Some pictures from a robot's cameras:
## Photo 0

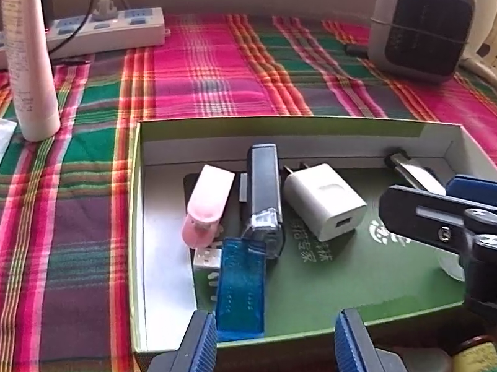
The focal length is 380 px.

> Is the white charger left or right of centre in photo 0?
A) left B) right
B
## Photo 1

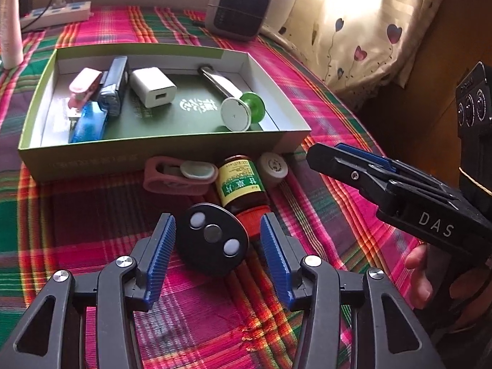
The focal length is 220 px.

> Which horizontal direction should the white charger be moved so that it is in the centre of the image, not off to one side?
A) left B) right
B
